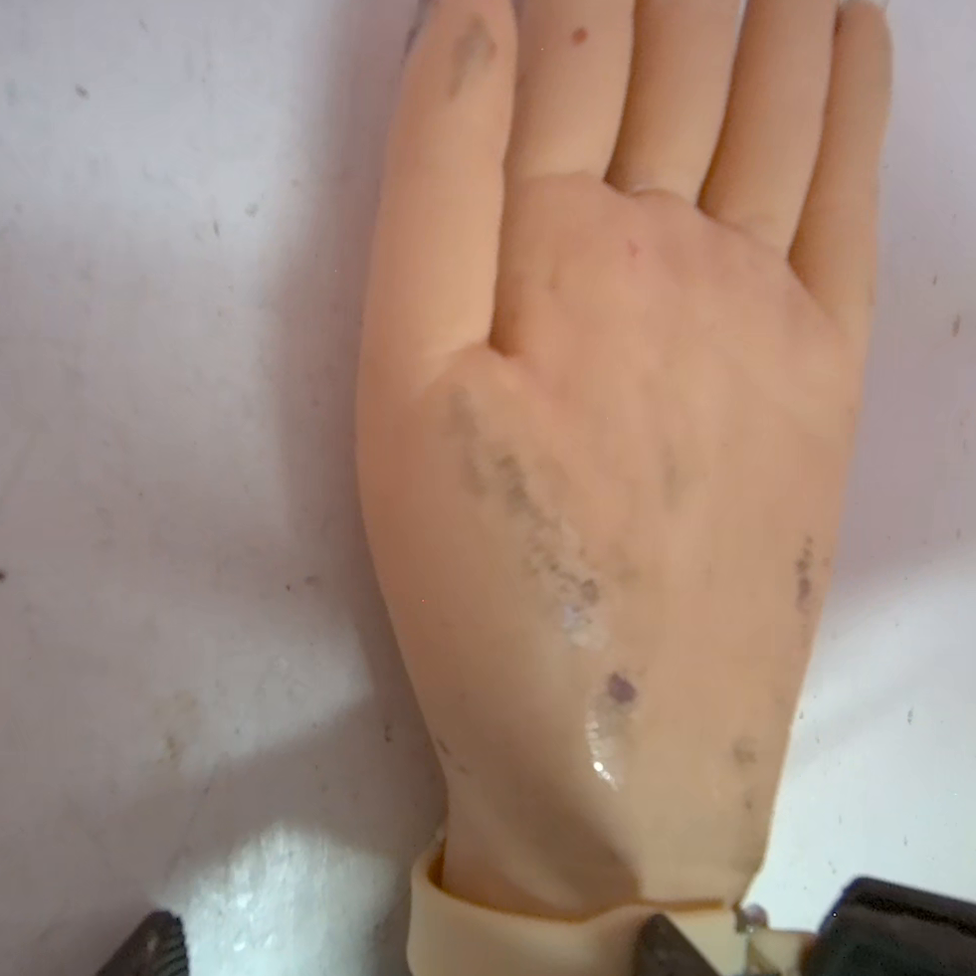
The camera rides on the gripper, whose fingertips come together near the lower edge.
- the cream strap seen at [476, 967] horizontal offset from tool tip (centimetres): 1.2 right
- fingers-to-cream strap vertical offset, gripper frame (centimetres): 0.5 down
